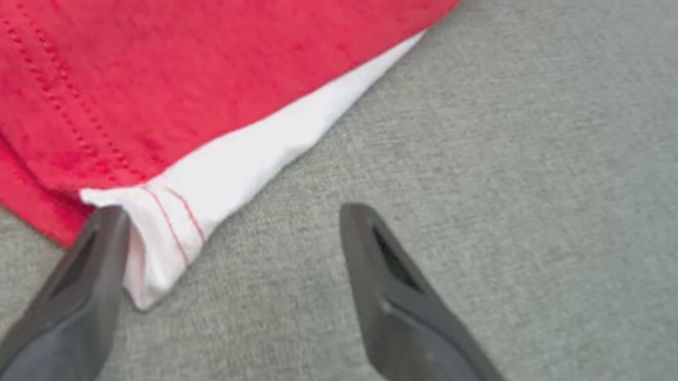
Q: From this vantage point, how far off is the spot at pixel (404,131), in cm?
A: About 15.0 centimeters.
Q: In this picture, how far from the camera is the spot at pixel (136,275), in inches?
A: About 4.0 inches.
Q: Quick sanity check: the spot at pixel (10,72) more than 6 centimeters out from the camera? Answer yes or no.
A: Yes.
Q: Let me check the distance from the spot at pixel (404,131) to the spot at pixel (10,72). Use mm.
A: I get 99 millimeters.
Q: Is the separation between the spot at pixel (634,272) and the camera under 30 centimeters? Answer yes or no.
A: Yes.
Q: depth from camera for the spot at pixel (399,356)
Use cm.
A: Looks like 8.2 centimeters.
